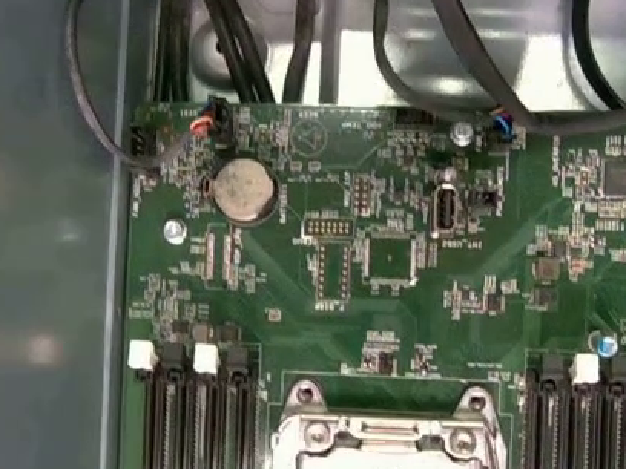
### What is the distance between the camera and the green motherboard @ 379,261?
7.8 in

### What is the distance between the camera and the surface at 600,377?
7.0 in

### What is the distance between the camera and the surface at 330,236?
7.9 in

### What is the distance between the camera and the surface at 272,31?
9.0 in

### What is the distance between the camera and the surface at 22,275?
6.2 in

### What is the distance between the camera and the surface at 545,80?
8.4 in

